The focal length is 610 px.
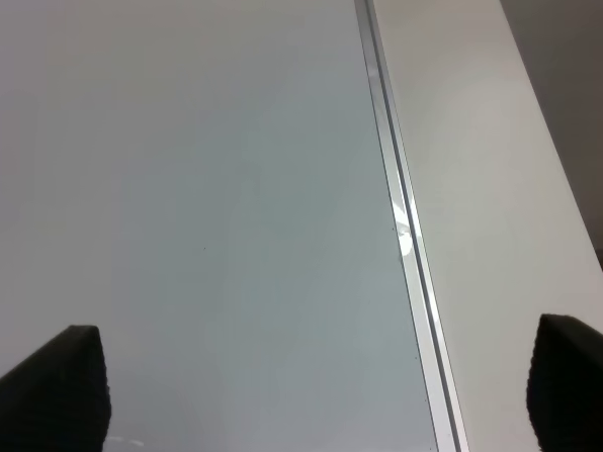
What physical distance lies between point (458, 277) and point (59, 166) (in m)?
0.285

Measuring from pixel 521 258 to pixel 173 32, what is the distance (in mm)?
330

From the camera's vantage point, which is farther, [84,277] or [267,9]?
[267,9]

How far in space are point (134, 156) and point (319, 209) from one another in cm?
13.5

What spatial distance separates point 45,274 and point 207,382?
0.389ft

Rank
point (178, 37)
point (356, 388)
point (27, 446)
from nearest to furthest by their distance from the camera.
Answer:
point (27, 446), point (356, 388), point (178, 37)

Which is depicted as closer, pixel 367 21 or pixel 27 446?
pixel 27 446

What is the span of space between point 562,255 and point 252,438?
0.862ft

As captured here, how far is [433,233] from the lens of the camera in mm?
455

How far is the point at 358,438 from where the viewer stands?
355mm

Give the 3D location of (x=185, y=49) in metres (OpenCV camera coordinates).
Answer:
(-0.094, -0.144, 0.505)

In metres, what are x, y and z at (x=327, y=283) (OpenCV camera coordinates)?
(0.017, 0.038, 0.408)

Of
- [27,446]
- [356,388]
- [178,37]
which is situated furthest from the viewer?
[178,37]

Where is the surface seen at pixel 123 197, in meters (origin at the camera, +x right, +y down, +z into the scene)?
(-0.119, -0.019, 0.415)

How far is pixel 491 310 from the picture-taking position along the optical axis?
0.422m

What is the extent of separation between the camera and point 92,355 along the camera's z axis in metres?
0.111

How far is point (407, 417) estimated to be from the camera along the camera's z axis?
0.367 meters

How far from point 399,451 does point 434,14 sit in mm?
430

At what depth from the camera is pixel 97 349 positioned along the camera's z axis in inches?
4.54

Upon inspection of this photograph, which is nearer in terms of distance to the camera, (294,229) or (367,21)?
(294,229)

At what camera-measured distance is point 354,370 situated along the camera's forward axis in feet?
1.241

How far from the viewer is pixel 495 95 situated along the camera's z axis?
54.9 centimetres

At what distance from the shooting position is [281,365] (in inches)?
14.63
